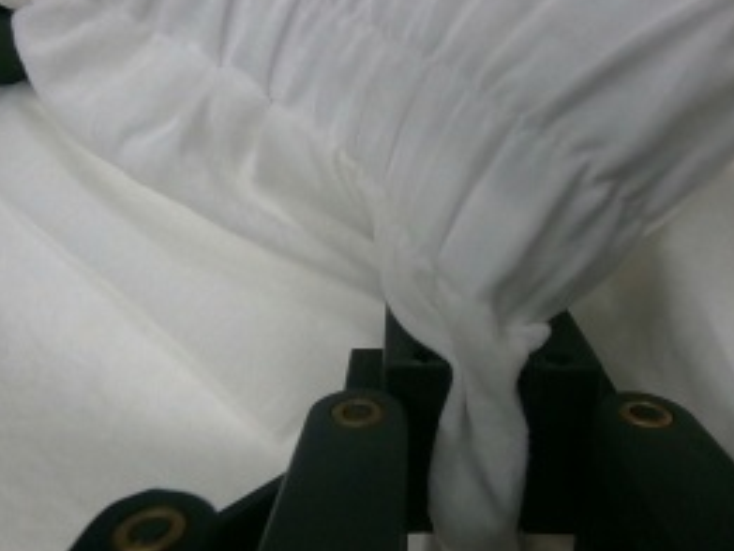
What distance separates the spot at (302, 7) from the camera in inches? Depth: 4 inches.
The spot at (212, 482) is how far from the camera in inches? 4 inches from the camera.
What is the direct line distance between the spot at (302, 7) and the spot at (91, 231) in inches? About 3 inches.
